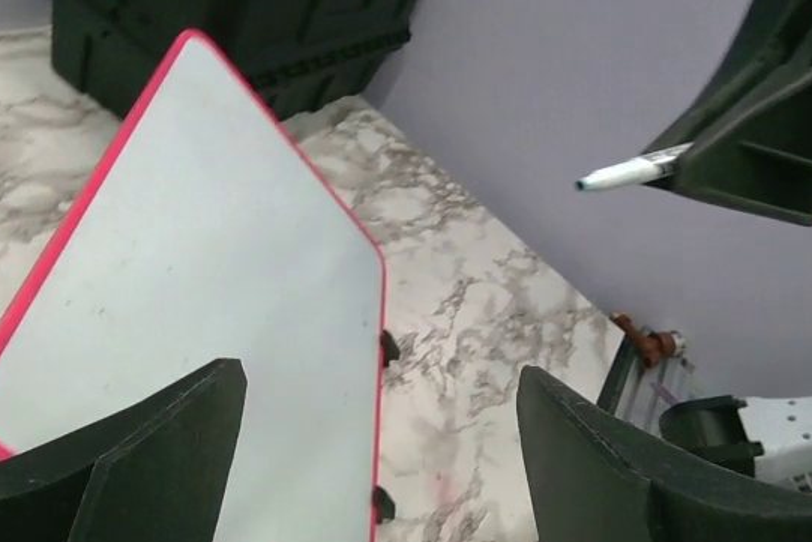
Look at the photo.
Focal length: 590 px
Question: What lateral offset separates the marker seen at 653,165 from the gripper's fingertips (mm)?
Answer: Right 102mm

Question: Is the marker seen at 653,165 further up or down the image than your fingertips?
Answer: Up

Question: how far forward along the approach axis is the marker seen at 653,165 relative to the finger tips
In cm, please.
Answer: 10.0cm

